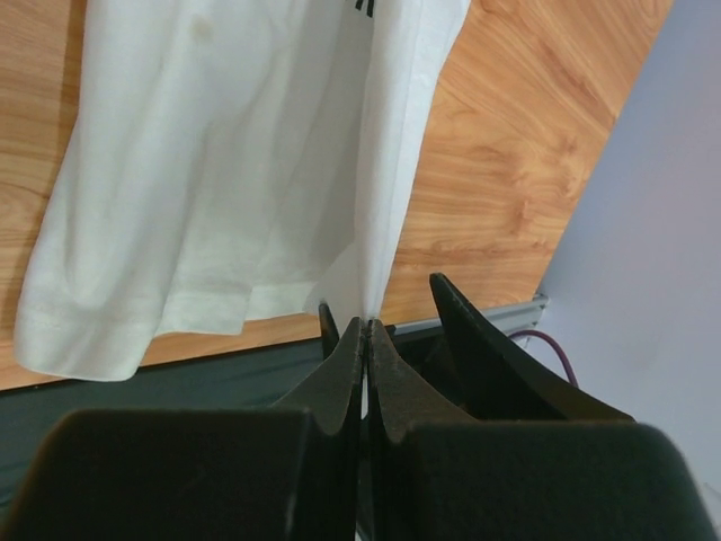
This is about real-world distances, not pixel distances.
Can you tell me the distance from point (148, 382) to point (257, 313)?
69 millimetres

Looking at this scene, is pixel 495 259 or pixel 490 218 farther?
pixel 495 259

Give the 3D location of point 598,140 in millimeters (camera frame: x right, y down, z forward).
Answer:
(286, -166, 541)

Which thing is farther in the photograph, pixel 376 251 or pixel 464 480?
pixel 376 251

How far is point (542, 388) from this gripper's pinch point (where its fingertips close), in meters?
0.103

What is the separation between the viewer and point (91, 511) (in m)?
0.029

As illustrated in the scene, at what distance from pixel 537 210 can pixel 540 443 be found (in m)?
0.514

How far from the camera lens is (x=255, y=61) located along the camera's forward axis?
200mm

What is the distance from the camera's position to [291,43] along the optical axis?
208 mm

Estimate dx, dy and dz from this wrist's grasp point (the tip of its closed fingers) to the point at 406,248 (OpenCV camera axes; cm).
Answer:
(3.2, -4.1, 20.4)

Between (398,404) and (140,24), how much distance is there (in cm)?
16.9

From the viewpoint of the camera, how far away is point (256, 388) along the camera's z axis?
295 mm

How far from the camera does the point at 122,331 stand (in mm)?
177

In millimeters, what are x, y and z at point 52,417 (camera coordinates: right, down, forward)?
(-148, 68, 204)

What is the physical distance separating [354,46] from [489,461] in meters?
0.244

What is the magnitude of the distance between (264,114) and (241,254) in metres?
0.073

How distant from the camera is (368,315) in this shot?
0.488 ft

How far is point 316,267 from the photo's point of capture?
0.944 ft

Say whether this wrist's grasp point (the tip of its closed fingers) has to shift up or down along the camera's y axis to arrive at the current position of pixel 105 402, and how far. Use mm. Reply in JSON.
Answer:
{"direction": "down", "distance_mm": 45}

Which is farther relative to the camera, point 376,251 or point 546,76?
point 546,76

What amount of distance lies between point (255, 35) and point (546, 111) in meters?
0.315

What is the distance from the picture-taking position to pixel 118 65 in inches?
6.41

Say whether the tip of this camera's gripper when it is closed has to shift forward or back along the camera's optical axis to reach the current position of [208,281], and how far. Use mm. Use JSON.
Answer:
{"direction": "forward", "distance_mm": 80}

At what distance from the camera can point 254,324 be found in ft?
0.895

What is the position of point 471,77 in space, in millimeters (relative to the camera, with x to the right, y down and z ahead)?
(74, -141, 314)

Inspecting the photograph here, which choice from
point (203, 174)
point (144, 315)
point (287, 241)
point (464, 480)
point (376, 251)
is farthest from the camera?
point (287, 241)

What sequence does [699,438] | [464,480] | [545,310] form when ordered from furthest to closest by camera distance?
[545,310]
[699,438]
[464,480]
